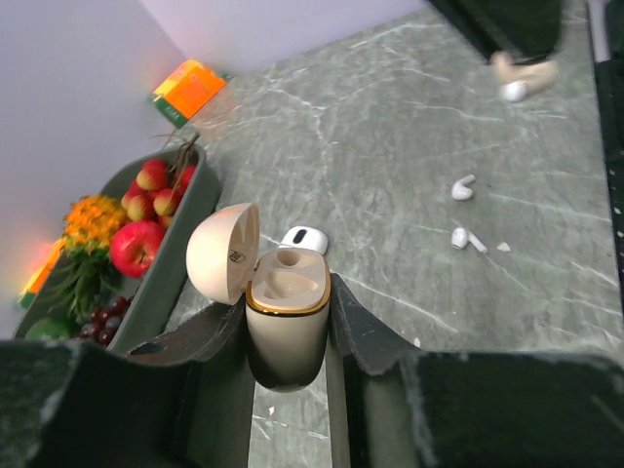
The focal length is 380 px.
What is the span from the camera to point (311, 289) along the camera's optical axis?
0.371 feet

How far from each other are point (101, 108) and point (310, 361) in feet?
2.533

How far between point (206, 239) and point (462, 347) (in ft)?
0.828

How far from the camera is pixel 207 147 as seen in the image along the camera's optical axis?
0.679 m

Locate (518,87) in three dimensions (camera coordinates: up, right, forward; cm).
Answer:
(4.6, 6.4, 11.6)

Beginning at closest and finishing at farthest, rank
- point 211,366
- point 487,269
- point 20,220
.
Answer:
point 211,366 → point 487,269 → point 20,220

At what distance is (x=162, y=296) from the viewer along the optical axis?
461 millimetres

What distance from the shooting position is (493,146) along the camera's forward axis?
1.220ft

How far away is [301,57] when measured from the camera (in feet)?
2.261

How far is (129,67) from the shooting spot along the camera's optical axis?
0.748 meters

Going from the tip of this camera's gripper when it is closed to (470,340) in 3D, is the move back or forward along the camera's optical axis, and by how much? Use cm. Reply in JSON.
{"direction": "forward", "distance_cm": 13.8}

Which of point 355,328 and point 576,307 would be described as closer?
point 355,328

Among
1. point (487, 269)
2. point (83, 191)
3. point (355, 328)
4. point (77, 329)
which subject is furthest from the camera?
point (83, 191)

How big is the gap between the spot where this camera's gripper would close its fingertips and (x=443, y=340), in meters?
0.195

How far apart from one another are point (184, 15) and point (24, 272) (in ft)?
1.833

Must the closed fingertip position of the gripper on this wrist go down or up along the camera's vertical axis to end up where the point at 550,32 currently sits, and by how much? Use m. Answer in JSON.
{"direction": "up", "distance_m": 0.075}

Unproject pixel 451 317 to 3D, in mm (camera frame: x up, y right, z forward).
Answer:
(-65, 113, 304)

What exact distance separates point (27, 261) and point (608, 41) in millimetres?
825

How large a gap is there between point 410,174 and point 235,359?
0.356 m

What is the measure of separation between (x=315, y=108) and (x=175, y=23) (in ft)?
1.399

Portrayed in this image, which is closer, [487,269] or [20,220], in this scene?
[487,269]

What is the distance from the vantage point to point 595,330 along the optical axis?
25.1 centimetres

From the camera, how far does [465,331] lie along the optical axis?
0.961 feet

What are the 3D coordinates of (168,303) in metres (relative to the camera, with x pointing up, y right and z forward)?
(-0.083, -0.177, 0.471)

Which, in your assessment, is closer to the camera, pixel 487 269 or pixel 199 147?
pixel 487 269

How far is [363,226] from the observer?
40.0cm

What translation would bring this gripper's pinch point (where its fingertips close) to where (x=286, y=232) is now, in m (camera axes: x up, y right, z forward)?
(0.022, -0.023, 0.306)
